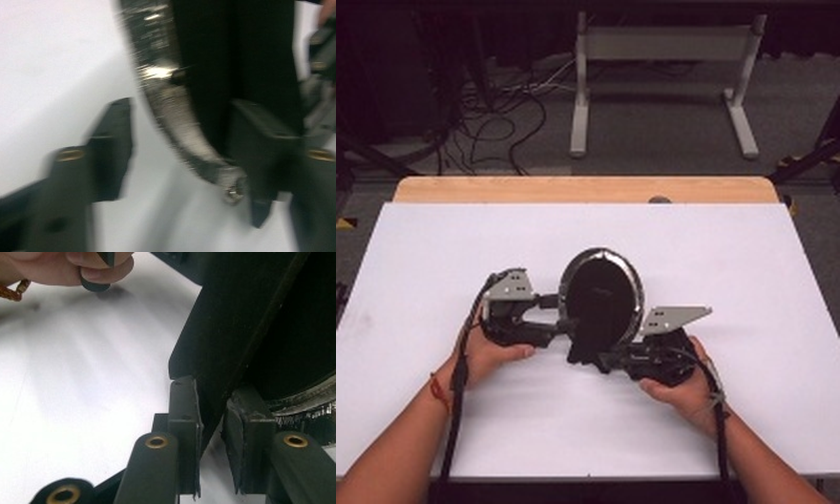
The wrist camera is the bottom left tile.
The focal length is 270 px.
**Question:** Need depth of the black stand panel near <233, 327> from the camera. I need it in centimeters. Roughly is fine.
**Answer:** 9 cm

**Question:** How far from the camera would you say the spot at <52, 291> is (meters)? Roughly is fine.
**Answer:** 0.27 m

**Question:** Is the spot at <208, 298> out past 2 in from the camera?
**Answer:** yep

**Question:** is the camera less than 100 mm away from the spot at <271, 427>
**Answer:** yep

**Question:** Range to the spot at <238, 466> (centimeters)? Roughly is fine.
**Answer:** 8 cm

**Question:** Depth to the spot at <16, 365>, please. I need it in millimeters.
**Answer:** 208 mm

